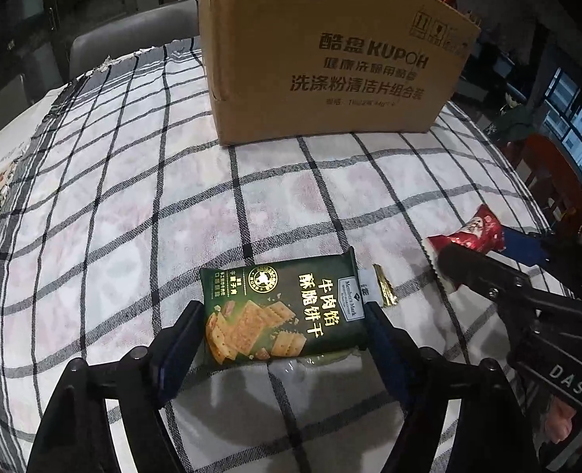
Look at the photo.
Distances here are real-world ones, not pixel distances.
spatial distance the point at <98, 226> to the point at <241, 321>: 13cm
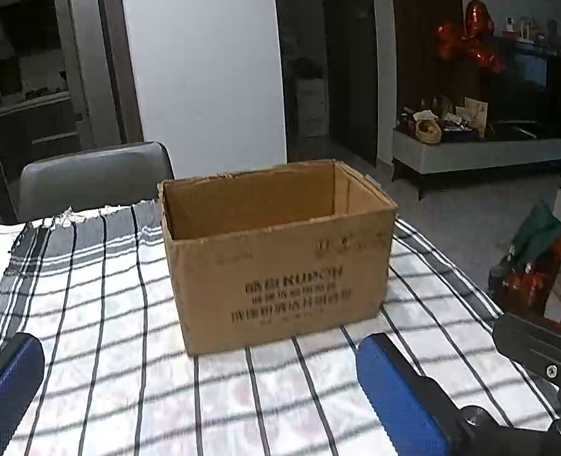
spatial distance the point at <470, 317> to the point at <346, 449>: 25cm
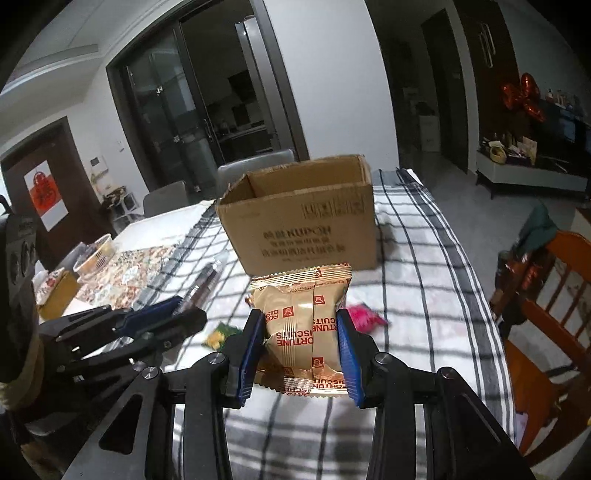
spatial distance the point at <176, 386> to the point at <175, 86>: 207cm
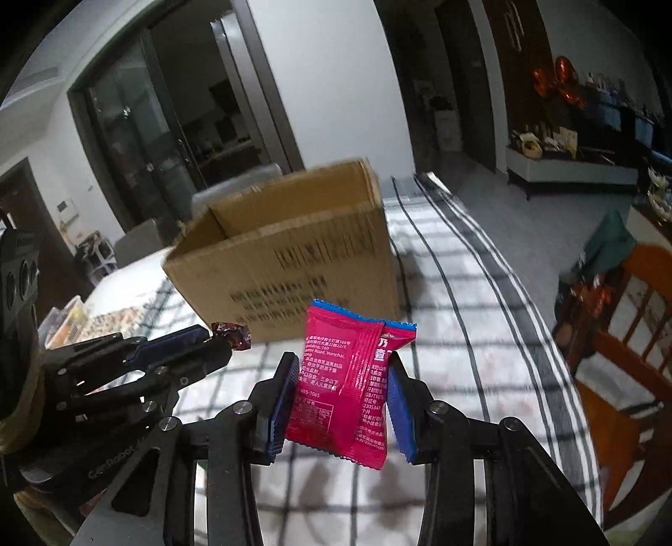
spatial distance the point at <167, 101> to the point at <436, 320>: 184cm
